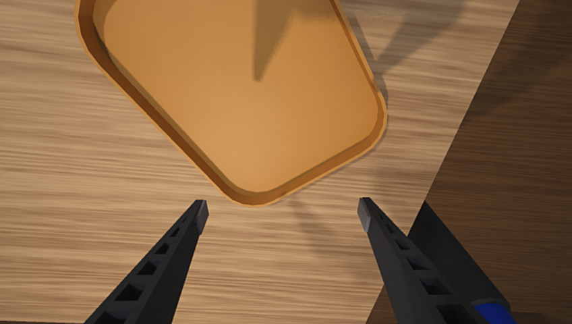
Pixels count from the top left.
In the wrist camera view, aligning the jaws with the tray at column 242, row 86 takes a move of 3 cm to the left and 4 cm up.
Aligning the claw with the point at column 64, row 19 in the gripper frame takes 17 cm to the left and 9 cm up.
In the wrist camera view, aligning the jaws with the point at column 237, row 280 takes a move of 7 cm to the left and 23 cm down.
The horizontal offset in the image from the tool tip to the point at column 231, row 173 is 5 cm to the left.
